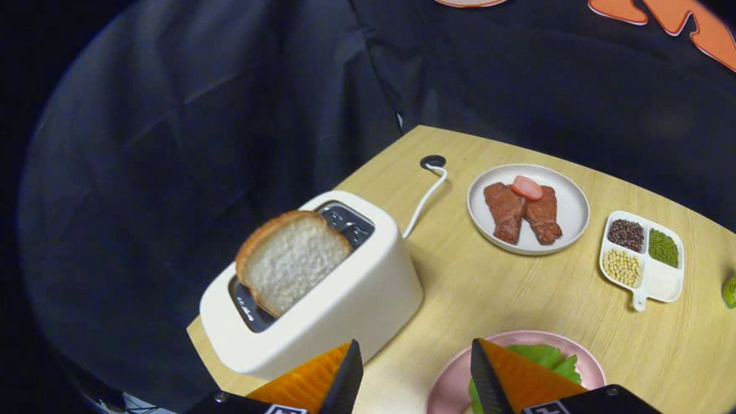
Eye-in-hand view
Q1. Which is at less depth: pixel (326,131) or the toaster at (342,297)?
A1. the toaster at (342,297)

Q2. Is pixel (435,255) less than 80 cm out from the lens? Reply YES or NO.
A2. YES

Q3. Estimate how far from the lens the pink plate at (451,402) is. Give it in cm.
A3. Approximately 21 cm.

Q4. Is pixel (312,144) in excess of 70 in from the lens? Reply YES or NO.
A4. NO

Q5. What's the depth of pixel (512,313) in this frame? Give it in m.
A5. About 0.29 m.

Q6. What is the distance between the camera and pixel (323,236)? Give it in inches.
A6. Somewhere near 9 in.

